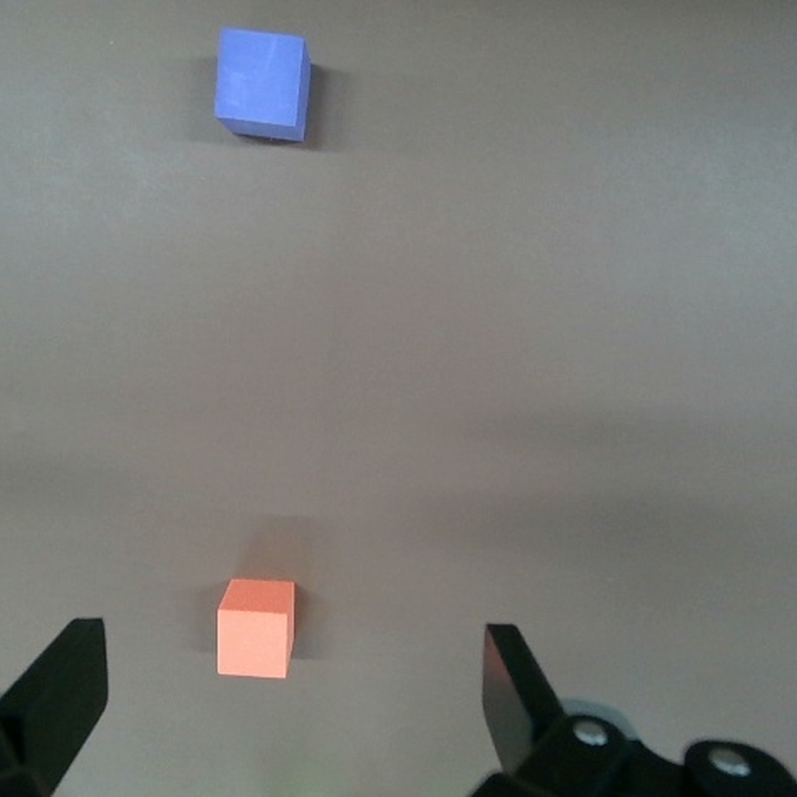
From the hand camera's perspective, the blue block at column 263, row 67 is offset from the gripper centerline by 26.2cm up.
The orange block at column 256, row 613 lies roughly 41.0cm from the fingertips.
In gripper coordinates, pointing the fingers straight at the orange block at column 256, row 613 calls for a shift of 6.0cm left and 16.6cm down.
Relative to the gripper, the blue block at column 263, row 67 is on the left.
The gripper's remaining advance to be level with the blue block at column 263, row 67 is 32.3cm.
